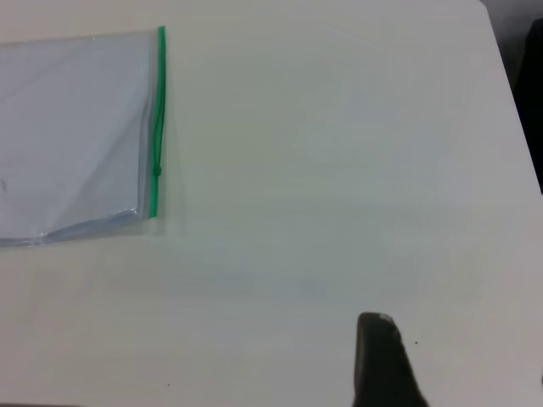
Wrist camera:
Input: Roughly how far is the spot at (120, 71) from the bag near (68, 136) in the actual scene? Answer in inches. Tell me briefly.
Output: Around 4.3 inches.
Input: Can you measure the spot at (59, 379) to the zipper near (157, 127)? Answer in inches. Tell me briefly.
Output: I'd say 11.2 inches.
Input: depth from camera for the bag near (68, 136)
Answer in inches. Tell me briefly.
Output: It's 23.4 inches away.
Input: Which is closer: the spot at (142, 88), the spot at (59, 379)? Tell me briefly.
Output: The spot at (59, 379) sits closer.
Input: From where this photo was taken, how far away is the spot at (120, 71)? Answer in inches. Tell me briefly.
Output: 25.3 inches, roughly.
